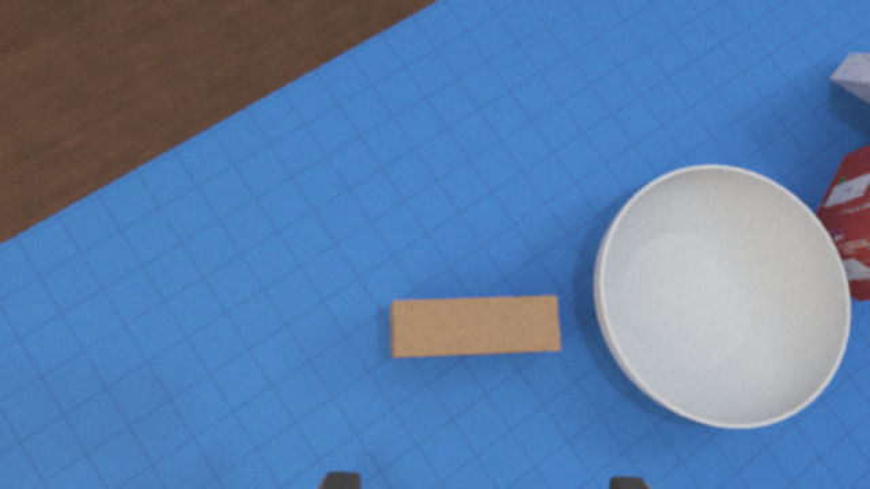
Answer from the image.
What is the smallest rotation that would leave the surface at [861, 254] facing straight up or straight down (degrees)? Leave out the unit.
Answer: 90
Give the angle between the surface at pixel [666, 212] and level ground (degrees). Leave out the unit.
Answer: 40
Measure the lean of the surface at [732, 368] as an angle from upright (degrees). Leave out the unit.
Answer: 57
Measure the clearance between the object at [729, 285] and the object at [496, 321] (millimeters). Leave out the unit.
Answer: 29
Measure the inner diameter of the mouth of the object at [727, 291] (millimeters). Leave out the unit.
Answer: 174
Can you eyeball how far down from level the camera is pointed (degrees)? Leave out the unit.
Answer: 77
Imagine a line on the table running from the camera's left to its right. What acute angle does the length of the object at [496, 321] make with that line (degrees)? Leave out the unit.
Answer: 2
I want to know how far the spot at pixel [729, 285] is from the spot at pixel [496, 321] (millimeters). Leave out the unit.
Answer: 203
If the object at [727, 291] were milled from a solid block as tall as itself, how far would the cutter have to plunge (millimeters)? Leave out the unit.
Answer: 52
